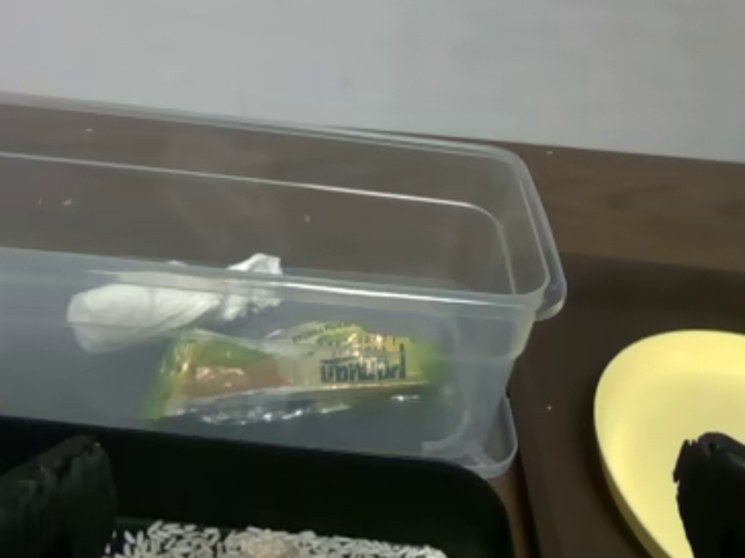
<question>What's the lateral misalignment of the plate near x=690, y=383 relative to the jaws? Report lengths in centimeters. Use a full sentence.</question>
<answer>Centering the tool tip on the plate calls for a sideways translation of 16.0 centimetres to the right.</answer>
<question>Is the white tissue left or right of the robot hand? Tell me briefly.</question>
<answer>The white tissue is positioned to the gripper's left.</answer>
<question>How far does the TCP still need to travel forward to reach the level of the white tissue? Report lengths in centimeters. Use a full sentence.</question>
<answer>Ignoring sideways offset, the white tissue is ahead of the fingertips along the gripper's pointing direction by 14.1 centimetres.</answer>
<question>Depth of the plate from the viewer? Report lengths in centimeters. Use a full sentence.</question>
<answer>From the look of it, the plate is 35.8 centimetres from the camera.</answer>
